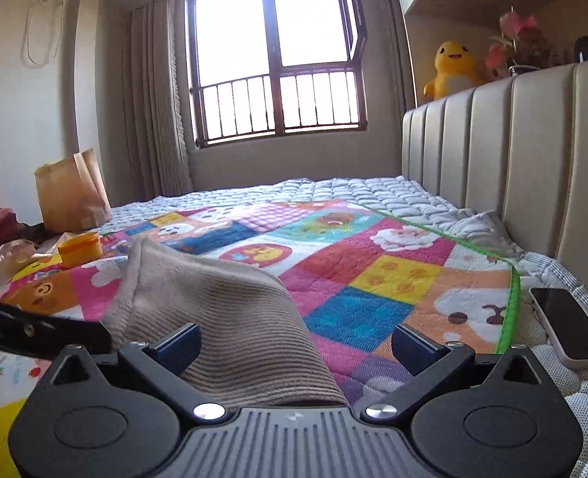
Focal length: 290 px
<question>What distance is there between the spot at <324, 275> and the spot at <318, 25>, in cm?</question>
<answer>237.8 cm.</answer>
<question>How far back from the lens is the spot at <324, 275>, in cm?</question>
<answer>39.8 cm.</answer>
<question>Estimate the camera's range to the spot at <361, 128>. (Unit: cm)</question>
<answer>211.5 cm.</answer>
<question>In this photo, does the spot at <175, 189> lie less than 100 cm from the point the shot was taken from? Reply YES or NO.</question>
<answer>NO.</answer>
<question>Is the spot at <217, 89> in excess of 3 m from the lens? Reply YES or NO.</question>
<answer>NO.</answer>
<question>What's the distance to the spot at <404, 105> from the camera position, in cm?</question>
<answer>185.3 cm.</answer>
